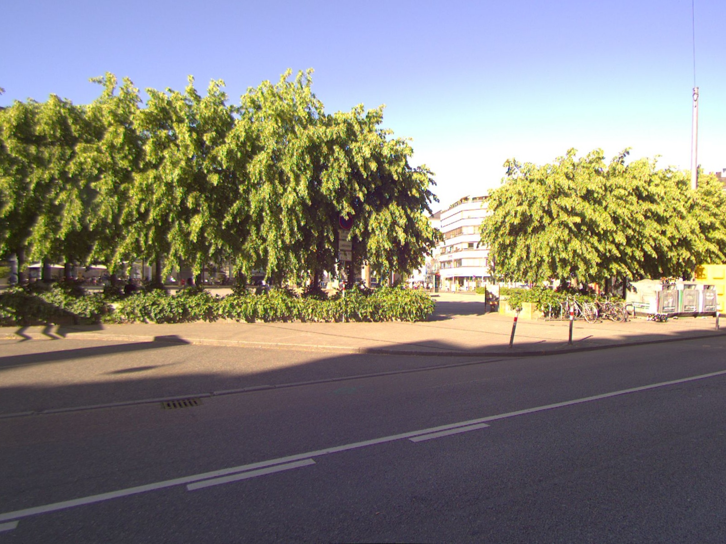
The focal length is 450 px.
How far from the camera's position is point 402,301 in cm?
1582

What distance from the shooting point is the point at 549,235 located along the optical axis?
1685cm

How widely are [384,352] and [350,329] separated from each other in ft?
10.6

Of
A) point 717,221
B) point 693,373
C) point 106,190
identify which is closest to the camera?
point 693,373

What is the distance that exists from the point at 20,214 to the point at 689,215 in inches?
1038

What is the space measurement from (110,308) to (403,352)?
31.7 feet

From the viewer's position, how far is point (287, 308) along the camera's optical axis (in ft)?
49.6

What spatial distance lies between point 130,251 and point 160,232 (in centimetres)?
100

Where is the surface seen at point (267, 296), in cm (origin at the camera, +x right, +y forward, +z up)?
(-320, 1520, -78)

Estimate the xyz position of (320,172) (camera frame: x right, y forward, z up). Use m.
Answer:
(-1.33, 14.22, 3.00)

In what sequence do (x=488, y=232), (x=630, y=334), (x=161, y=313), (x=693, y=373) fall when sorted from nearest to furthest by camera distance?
1. (x=693, y=373)
2. (x=630, y=334)
3. (x=161, y=313)
4. (x=488, y=232)

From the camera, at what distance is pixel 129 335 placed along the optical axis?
37.6 feet

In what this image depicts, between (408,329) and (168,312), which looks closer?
(408,329)

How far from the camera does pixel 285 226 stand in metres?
13.8

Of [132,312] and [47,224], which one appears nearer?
[47,224]

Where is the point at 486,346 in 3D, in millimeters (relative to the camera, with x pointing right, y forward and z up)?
(2874, 10251, -1659)

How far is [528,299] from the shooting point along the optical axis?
57.9 feet

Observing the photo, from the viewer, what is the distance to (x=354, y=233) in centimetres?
1607

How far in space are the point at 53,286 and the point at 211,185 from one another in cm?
567

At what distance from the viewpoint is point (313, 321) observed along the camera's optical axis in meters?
14.7

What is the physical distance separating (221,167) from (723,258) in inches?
988

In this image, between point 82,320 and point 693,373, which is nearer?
point 693,373

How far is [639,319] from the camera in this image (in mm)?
16486
